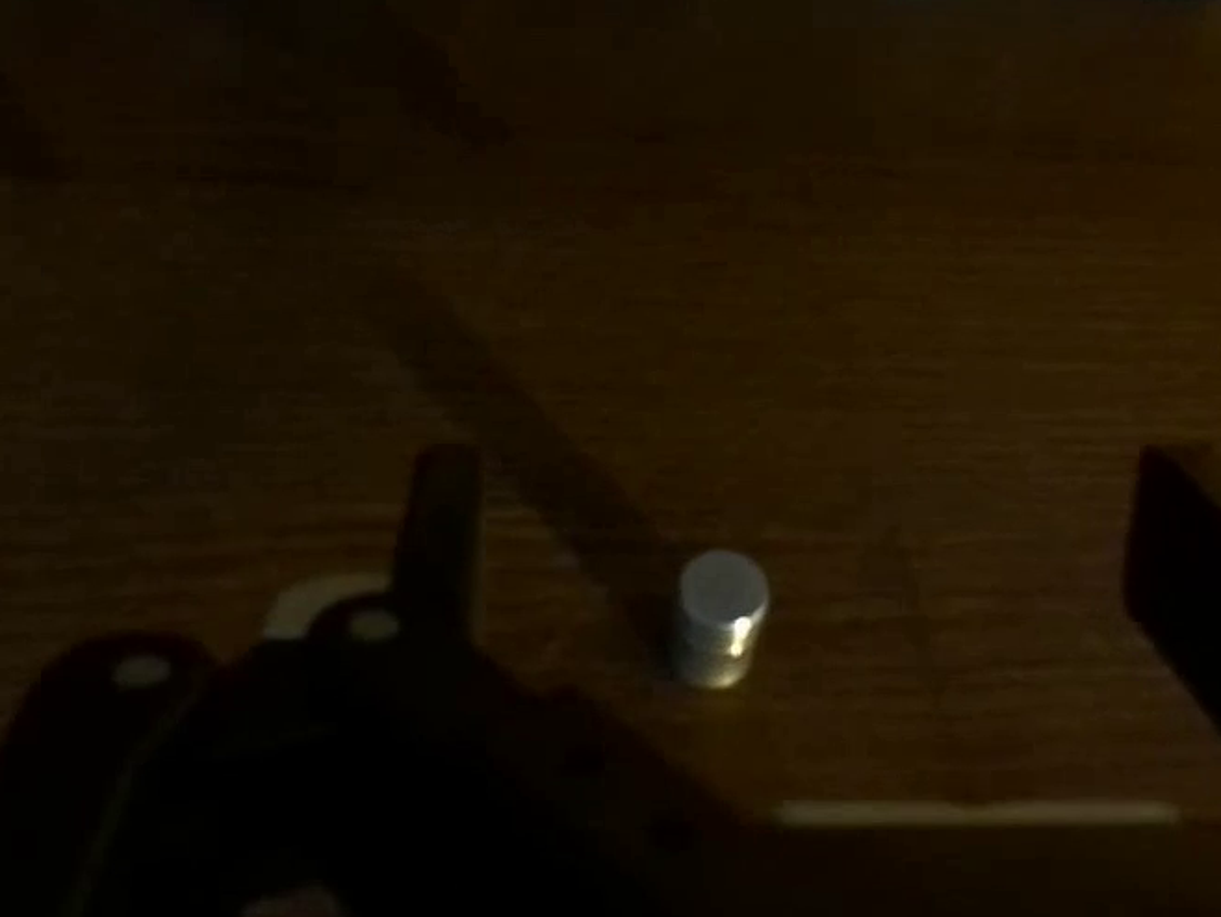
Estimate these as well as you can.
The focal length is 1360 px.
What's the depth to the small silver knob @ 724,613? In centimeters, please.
~17.4 centimeters
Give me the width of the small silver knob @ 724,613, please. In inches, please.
~0.5 inches
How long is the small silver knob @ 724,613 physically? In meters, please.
~0.019 meters
